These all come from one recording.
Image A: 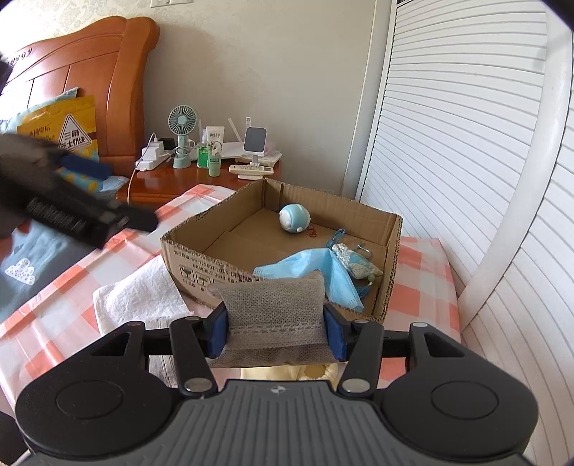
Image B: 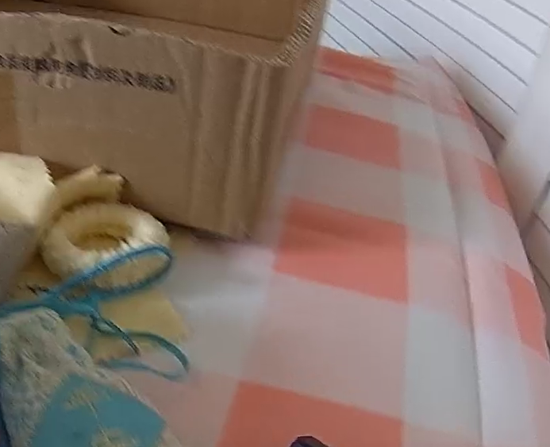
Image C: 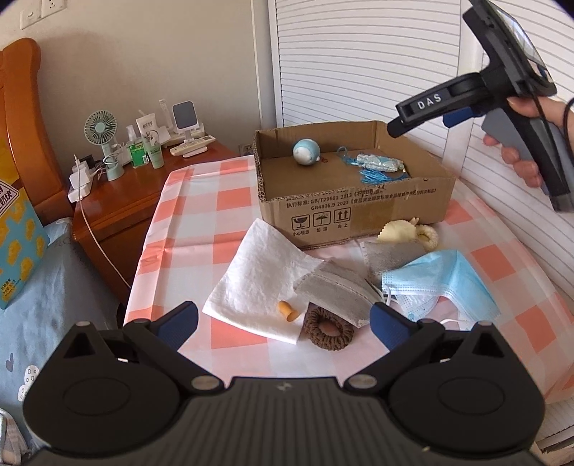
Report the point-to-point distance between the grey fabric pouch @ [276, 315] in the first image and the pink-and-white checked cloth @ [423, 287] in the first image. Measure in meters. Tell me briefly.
Around 0.323m, point to point.
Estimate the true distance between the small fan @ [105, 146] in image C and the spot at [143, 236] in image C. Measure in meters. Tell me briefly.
Close to 0.302m.
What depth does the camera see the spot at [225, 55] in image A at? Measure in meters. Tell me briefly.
Maybe 0.775m.
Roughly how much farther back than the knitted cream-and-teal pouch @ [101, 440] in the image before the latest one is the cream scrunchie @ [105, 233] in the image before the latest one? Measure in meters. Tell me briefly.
Approximately 0.094m.
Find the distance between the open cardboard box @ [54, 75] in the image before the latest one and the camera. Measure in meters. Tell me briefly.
Maybe 0.197m.
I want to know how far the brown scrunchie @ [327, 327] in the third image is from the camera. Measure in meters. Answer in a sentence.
That's 0.242m.
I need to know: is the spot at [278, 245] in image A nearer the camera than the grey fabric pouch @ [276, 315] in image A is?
nope
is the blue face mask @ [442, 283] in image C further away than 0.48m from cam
nope
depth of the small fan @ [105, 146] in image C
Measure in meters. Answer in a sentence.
I'd estimate 0.602m.
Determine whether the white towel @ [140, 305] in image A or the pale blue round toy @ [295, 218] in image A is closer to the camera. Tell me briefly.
Should be the white towel.
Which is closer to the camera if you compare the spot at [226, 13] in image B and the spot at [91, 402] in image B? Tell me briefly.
Closer: the spot at [91, 402] in image B
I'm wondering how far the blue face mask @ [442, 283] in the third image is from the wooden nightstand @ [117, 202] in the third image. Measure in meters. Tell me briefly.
Roughly 0.658m in a straight line.
